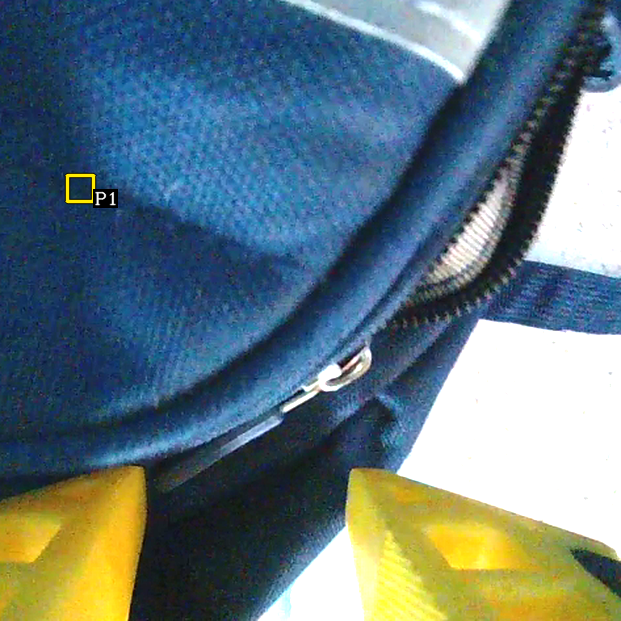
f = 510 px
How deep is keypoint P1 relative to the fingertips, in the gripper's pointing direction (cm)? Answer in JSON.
{"estimate_cm": 0.5}
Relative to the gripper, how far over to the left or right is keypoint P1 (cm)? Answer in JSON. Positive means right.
{"right_cm": -2.4}
